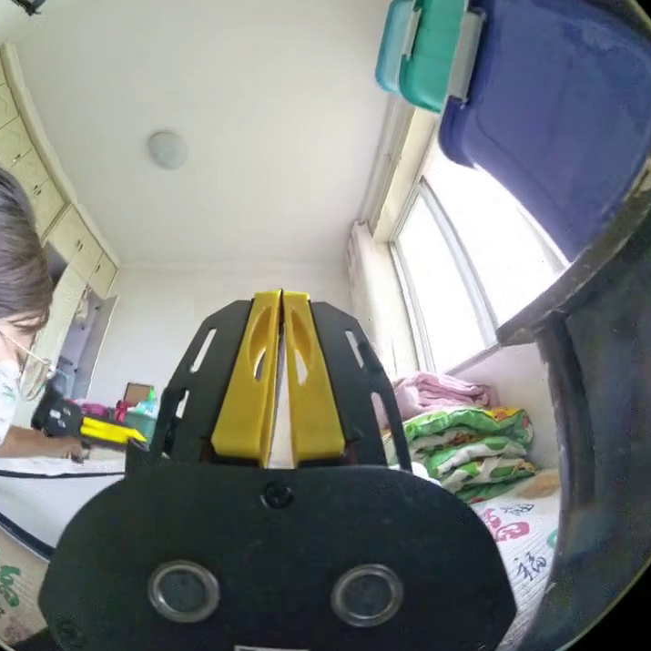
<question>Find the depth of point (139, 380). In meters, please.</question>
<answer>around 4.11 meters</answer>
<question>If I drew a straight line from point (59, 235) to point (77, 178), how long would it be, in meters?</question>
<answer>around 1.18 meters</answer>
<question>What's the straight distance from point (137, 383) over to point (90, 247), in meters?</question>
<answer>around 3.25 meters</answer>
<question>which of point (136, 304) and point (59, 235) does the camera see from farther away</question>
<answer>point (136, 304)</answer>
